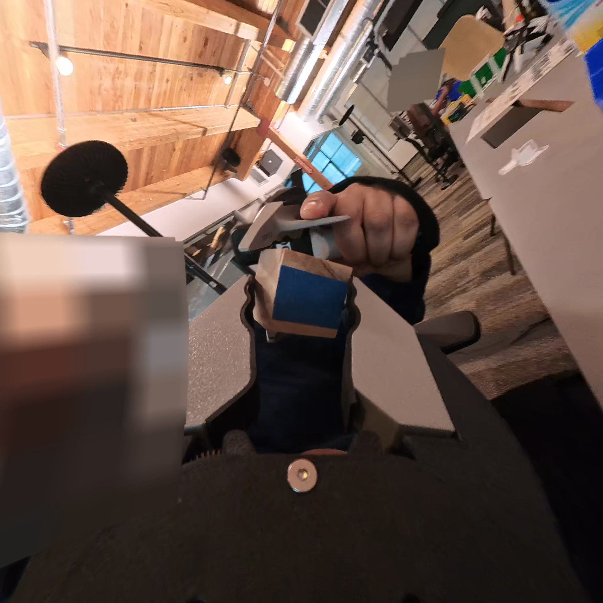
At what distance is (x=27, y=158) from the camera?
6.874 ft

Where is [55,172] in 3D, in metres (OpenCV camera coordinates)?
(-1.005, -0.525, 1.034)

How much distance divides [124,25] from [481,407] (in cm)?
377.5

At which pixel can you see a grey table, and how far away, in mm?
(538, 209), 329 mm

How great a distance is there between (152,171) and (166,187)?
1.207 feet

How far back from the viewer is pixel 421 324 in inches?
18.04

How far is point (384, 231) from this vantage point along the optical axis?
0.186 metres

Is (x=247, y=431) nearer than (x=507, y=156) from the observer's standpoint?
Yes

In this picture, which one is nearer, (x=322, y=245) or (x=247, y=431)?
(x=322, y=245)

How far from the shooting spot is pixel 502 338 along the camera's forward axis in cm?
115.8

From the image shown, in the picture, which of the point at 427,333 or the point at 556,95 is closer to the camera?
the point at 427,333

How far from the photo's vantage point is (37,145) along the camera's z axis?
2.163m

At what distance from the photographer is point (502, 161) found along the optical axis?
1.716ft

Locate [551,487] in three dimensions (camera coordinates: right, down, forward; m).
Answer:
(0.251, 0.187, 0.255)

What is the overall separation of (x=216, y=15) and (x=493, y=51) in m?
2.746

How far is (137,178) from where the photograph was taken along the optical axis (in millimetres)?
3839

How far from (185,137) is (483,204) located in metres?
3.642

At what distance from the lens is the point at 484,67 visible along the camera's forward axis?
1322mm
